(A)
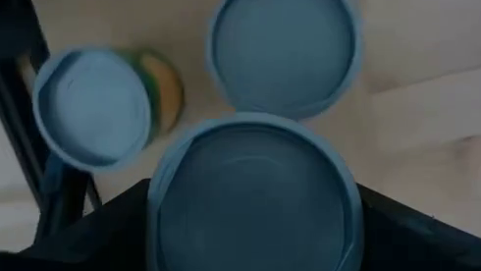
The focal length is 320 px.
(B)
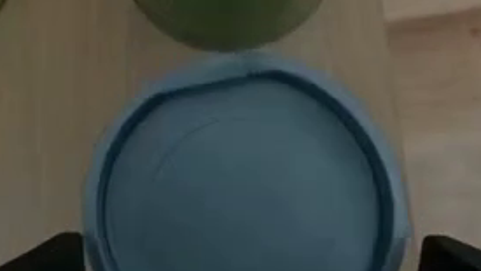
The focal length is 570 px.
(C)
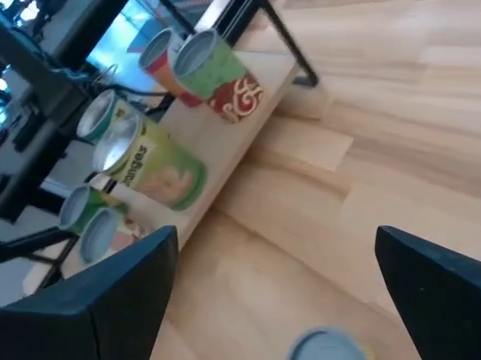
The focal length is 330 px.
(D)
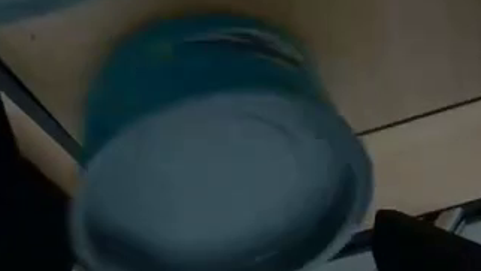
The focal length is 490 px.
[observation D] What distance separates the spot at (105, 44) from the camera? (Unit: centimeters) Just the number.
12.4
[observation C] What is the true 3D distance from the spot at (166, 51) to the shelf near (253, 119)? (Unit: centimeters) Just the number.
13.5
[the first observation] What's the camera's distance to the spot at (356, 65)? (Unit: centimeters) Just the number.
13.6
